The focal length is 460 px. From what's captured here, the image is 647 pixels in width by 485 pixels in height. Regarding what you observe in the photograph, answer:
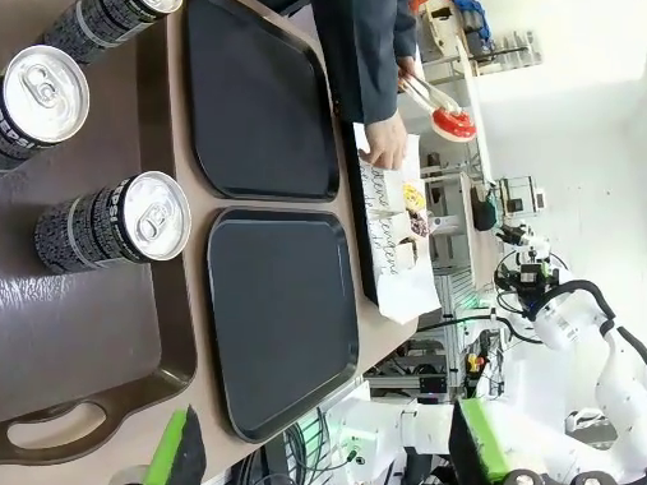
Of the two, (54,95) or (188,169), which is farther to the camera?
(188,169)

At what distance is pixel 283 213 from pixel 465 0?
4.658 metres

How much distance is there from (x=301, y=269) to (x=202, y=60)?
0.301m

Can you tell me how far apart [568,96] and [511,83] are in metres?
0.600

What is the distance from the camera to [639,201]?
12.166ft

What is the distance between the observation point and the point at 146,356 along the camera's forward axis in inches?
14.37

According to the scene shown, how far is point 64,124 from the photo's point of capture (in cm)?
19.6

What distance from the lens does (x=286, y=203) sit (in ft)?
2.022

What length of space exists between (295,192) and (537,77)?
439.7 cm

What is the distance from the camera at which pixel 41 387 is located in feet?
0.892

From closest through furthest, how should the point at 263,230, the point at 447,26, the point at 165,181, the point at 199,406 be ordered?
the point at 165,181 < the point at 199,406 < the point at 263,230 < the point at 447,26

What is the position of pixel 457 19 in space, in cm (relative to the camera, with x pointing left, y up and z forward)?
(-138.3, 233.4, 429.3)

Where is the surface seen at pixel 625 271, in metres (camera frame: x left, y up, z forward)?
(-2.951, -0.218, 3.830)

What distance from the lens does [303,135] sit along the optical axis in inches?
26.32

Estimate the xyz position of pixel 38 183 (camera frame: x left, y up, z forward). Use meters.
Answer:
(0.207, 0.047, 0.291)

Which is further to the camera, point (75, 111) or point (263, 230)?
point (263, 230)

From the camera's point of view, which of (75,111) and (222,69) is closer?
(75,111)

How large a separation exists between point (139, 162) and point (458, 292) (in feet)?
9.439

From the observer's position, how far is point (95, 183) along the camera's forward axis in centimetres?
33.9

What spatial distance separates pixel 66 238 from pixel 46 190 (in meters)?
0.069

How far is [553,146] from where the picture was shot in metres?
4.088

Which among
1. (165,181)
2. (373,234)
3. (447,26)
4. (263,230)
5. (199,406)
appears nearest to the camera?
(165,181)

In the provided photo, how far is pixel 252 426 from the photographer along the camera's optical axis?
486mm
